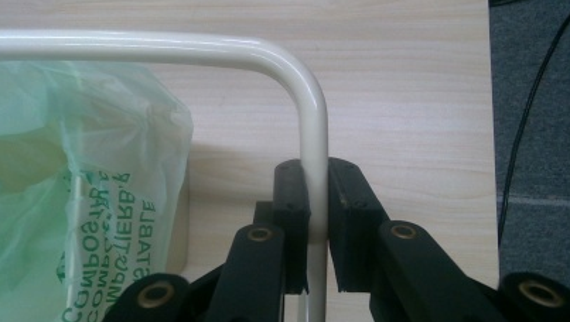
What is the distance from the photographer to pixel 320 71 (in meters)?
0.290

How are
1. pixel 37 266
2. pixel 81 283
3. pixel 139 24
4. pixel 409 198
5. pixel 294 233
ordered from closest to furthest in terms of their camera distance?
pixel 294 233
pixel 81 283
pixel 37 266
pixel 409 198
pixel 139 24

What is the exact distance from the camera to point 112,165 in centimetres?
15.7

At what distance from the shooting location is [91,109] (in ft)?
0.501

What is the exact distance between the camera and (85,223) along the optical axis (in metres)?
0.145

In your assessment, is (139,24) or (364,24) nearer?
(364,24)

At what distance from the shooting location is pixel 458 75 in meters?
0.277

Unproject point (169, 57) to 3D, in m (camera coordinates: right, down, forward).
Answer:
(-0.033, -0.030, 0.087)

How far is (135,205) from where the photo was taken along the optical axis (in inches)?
6.35

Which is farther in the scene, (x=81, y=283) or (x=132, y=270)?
(x=132, y=270)

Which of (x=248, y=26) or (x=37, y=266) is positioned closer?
(x=37, y=266)

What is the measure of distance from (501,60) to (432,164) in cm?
86.1

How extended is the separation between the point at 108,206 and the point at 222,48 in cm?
11.2

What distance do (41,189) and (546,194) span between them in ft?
3.575

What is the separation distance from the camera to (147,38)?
3.38 inches

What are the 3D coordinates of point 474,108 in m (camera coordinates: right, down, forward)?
(0.168, -0.047, 0.271)

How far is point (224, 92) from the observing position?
0.974 feet

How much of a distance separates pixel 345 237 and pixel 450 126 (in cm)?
24.3

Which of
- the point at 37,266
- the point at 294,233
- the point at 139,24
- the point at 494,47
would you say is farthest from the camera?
the point at 494,47

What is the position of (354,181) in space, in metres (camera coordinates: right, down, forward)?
(0.018, 0.005, 0.081)

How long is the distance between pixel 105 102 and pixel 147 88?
0.023 metres

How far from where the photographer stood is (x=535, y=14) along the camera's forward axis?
90.4 cm

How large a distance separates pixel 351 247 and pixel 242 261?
31 mm
